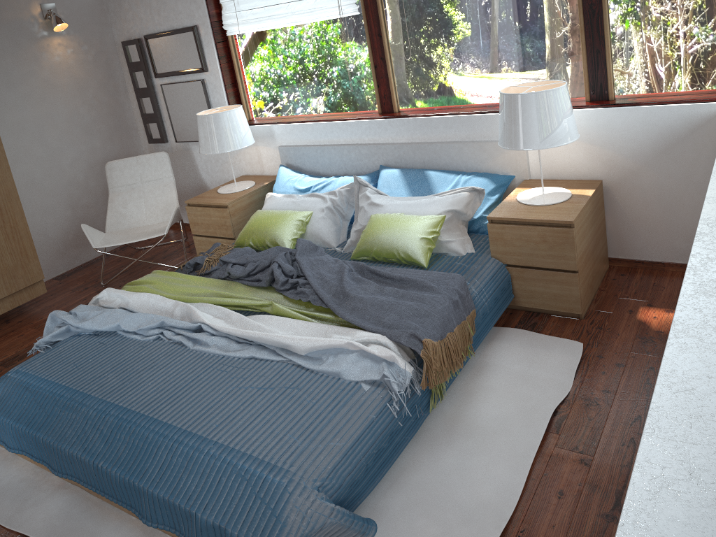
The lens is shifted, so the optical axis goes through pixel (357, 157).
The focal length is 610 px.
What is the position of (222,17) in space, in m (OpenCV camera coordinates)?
(-1.05, -1.08, 4.70)

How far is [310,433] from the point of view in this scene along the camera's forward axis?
2026mm

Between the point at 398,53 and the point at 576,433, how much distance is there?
247 centimetres

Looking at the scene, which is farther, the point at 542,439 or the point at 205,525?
the point at 542,439

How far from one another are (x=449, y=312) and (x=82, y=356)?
1.70 m

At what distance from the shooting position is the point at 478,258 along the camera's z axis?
312cm

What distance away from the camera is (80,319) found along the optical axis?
3042 mm

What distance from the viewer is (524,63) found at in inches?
139

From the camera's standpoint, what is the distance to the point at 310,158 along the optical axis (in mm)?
4385

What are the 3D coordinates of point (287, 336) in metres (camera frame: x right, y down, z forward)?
(-0.28, 0.72, 2.45)

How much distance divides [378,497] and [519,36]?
2487mm

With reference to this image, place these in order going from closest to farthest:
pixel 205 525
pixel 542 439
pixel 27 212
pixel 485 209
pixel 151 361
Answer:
pixel 205 525 < pixel 542 439 < pixel 151 361 < pixel 485 209 < pixel 27 212

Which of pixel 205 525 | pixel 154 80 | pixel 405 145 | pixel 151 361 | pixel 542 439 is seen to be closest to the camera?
pixel 205 525

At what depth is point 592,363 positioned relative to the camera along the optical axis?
2612 millimetres

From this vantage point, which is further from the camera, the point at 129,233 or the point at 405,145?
the point at 129,233

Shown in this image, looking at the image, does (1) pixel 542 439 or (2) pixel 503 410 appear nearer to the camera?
(1) pixel 542 439

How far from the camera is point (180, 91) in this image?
4.94m

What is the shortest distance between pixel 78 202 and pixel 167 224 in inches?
34.5

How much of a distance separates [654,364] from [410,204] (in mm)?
1396

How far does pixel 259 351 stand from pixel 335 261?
65cm

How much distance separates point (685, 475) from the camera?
2.95 ft

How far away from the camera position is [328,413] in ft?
6.92

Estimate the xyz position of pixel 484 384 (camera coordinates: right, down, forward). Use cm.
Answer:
(53, 95, 256)
